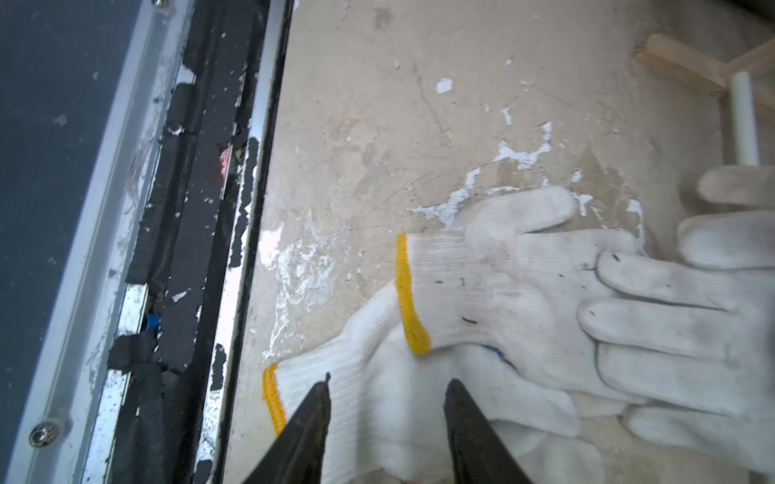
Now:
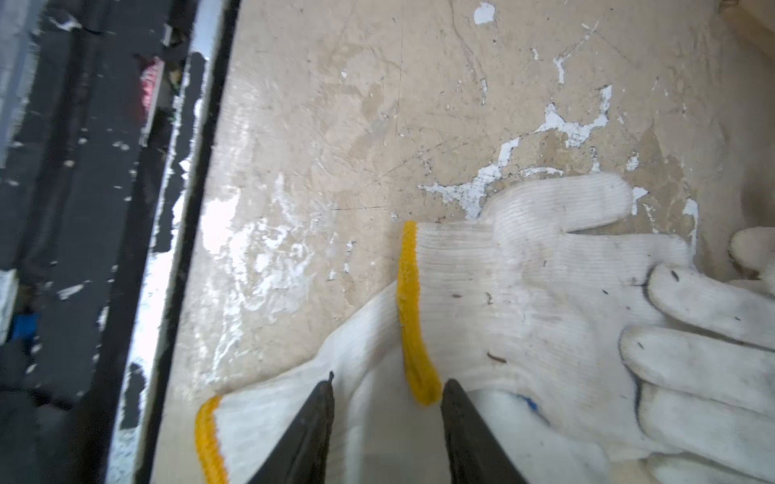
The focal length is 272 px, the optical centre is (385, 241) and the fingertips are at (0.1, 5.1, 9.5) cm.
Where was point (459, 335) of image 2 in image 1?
[442, 308]
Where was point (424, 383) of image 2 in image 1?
[418, 338]
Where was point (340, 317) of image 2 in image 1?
[356, 307]
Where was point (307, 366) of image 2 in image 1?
[335, 340]
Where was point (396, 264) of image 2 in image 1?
[394, 264]
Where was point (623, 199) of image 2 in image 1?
[568, 204]
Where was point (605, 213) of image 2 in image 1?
[556, 216]
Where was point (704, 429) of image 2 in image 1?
[653, 375]
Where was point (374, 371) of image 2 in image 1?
[384, 340]
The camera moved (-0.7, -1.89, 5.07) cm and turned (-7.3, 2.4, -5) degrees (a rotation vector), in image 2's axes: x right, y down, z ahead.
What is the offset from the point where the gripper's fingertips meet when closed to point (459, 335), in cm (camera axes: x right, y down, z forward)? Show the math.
In image 1: (442, 308)
Lens distortion: small
Corrected for the turn = (442, 308) rotated by (7.3, -2.4, 5) degrees = (425, 276)
Parallax in y = 276 - 335 = -59 px
Pixels from centre = 276 - 241 = 35 px
Depth = (focal length * move down - pixels from centre * move ahead) / parallax = (272 * (-1.89) - 35 * 5.07) / (-59) = (-514.08 - 177.45) / (-59) = -691.53 / (-59) = 11.7 cm
Right of the camera ~ 3.2 cm
Down from the camera ~ 3.8 cm
Offset = (right, down, depth) - fingertips = (3.2, 3.8, 11.7) - (0.1, 5.1, 9.5) = (3.1, -1.3, 2.2) cm
Would closing now pinch that exact spot? no
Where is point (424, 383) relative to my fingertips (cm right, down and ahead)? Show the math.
In image 1: (418, 338)
Lens distortion: small
Corrected for the turn = (418, 338) rotated by (7.3, -2.4, 5) degrees = (399, 302)
Parallax in y = 302 - 383 = -81 px
Pixels from centre = 302 - 241 = 61 px
Depth = (focal length * move down - pixels from centre * move ahead) / parallax = (272 * (-1.89) - 61 * 5.07) / (-81) = (-514.08 - 309.27) / (-81) = -823.35 / (-81) = 10.2 cm
Right of the camera ~ 1.5 cm
Down from the camera ~ 5.0 cm
Offset = (right, down, depth) - fingertips = (1.5, 5.0, 10.2) - (0.1, 5.1, 9.5) = (1.4, -0.1, 0.7) cm
Would closing now pinch that exact spot? maybe
